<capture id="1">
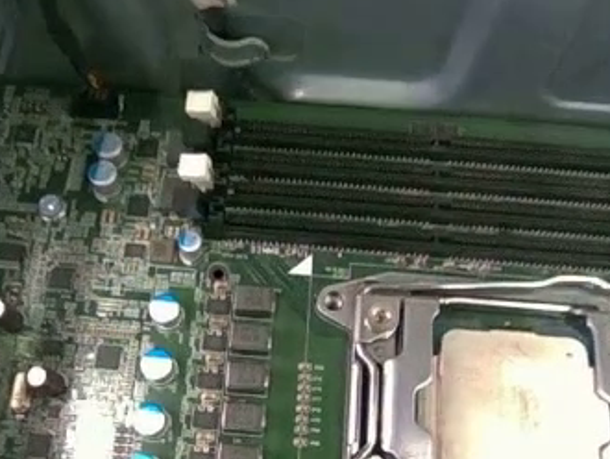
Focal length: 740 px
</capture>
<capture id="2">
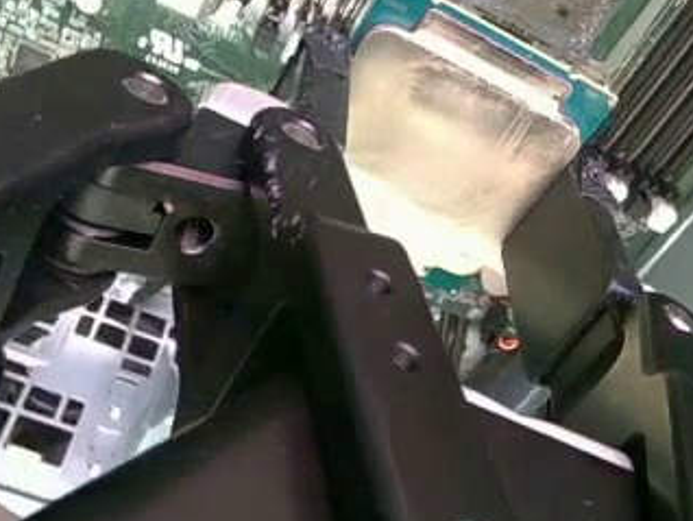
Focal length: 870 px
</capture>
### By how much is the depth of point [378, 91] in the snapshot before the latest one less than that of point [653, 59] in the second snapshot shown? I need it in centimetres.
4.0 cm

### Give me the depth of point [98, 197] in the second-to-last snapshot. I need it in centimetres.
20.9 cm

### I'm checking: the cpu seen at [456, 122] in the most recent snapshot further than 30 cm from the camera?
no

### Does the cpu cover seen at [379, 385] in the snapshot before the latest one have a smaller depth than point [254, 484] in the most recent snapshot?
no

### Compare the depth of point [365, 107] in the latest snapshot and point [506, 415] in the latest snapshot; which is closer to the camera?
point [506, 415] in the latest snapshot

